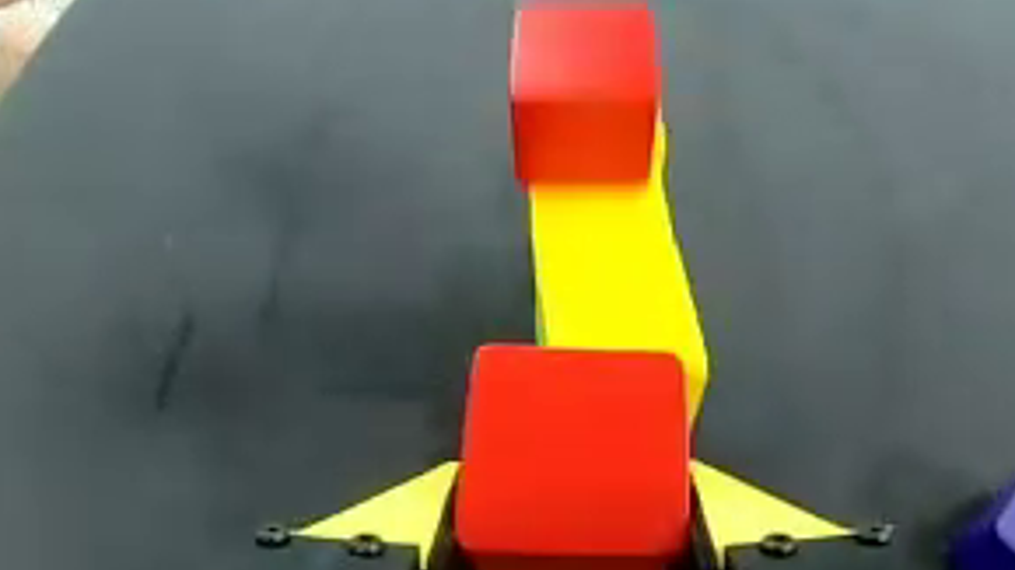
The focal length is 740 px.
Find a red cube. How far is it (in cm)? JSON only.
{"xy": [579, 431], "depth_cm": 9.7}
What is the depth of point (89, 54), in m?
0.350
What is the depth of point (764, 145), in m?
0.303
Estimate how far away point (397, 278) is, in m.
0.258
